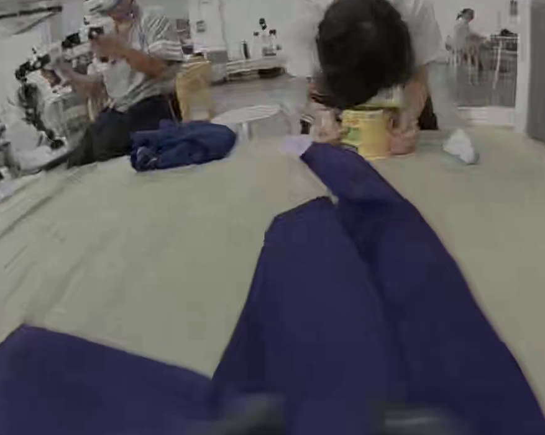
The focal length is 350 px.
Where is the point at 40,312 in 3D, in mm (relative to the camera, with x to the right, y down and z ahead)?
(-327, 123, 419)

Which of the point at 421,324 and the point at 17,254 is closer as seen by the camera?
the point at 421,324

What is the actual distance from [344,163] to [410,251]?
178 mm

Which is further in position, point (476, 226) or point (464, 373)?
point (476, 226)

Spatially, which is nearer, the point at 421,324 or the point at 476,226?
the point at 421,324

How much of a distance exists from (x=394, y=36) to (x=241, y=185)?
42.6 centimetres

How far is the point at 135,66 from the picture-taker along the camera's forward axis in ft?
4.263

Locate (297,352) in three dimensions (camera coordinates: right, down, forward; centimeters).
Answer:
(1.8, 10.3, 25.9)

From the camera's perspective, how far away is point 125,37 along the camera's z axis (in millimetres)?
1334

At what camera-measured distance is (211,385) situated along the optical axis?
269 millimetres

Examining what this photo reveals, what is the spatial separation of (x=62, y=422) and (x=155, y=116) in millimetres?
1263

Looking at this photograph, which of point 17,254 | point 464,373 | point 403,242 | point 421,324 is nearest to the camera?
point 464,373

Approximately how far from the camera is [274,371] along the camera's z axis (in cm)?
25.1

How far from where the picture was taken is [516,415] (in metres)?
0.177

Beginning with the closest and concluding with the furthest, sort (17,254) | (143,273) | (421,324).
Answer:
(421,324)
(143,273)
(17,254)

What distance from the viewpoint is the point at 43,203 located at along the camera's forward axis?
864mm

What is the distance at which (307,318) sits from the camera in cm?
28.5

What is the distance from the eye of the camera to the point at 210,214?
0.580 meters

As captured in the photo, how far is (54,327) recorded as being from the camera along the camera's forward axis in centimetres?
38.5

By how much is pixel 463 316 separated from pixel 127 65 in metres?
1.558

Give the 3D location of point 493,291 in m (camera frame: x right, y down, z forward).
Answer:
(0.225, 0.075, 0.309)

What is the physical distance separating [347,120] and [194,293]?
0.506 meters

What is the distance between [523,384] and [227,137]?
82.3 cm
